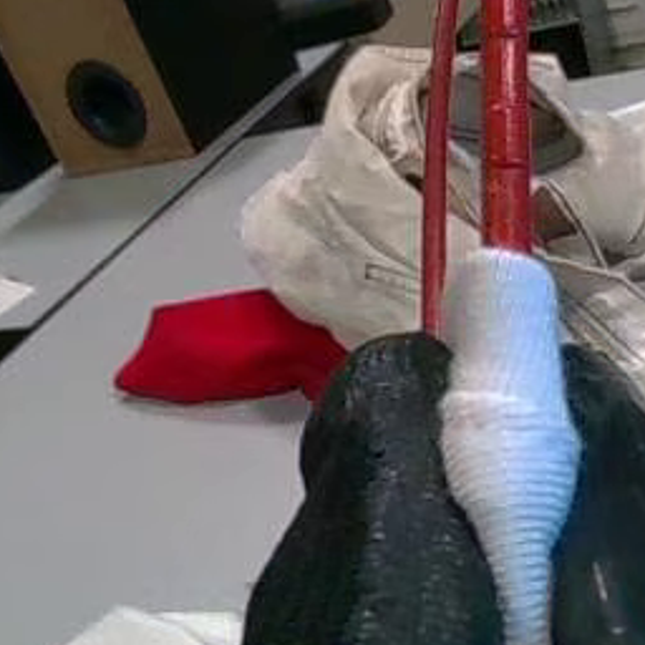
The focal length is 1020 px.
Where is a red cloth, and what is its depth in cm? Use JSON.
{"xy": [220, 348], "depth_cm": 70.1}
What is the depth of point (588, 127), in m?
0.682
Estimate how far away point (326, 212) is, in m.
0.574
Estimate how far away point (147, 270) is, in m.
0.950
